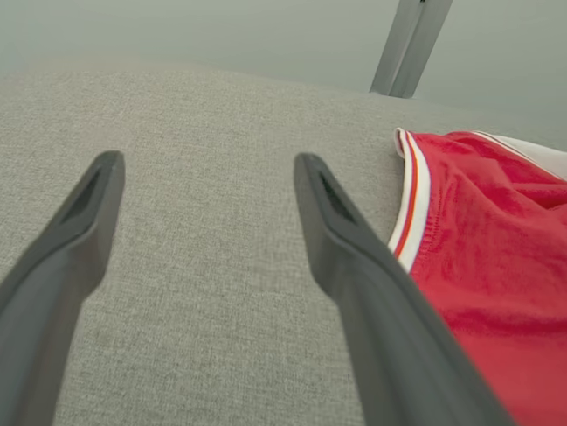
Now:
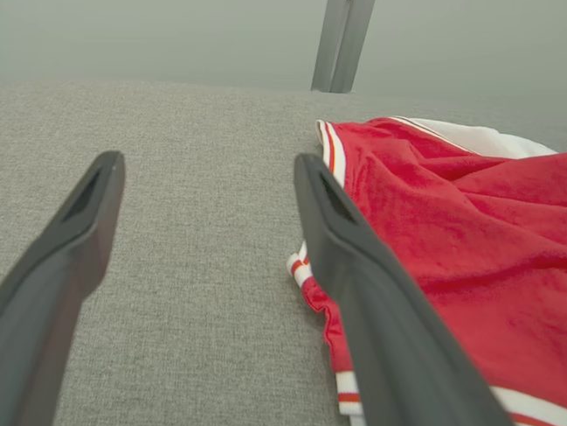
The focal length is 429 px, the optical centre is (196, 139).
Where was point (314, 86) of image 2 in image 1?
[374, 87]
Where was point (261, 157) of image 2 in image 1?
[332, 161]
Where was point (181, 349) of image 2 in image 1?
[249, 359]
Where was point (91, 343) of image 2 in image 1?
[155, 340]
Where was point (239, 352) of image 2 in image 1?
[311, 370]
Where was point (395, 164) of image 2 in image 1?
[486, 186]
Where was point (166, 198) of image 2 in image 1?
[233, 194]
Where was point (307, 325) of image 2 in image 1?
hidden
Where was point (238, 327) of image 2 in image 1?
[309, 343]
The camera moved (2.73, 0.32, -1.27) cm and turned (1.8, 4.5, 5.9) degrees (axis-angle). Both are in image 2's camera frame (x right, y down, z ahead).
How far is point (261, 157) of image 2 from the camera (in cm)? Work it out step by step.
Same point in image 1: (332, 161)
Lens distortion: small
With the camera's turn undone = (332, 161) rotated by (-1.8, -4.5, -5.9) degrees = (298, 162)
Disparity in x = 298 - 261 = 37 px
Pixels from centre = 298 - 196 = 102 px
Depth = (focal length * move right - pixels from centre * move ahead) / disparity = (429 * 2.73 - 102 * (-1.27)) / 37 = (1171.17 - (-129.54)) / 37 = 1300.71 / 37 = 35.2 cm
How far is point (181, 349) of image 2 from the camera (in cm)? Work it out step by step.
Same point in image 1: (249, 359)
Lens distortion: small
With the camera's turn undone = (249, 359) rotated by (-1.8, -4.5, -5.9) degrees = (239, 369)
Disparity in x = 239 - 181 = 58 px
Pixels from centre = 239 - 196 = 43 px
Depth = (focal length * move right - pixels from centre * move ahead) / disparity = (429 * 2.73 - 43 * (-1.27)) / 58 = (1171.17 - (-54.61)) / 58 = 1225.78 / 58 = 21.1 cm
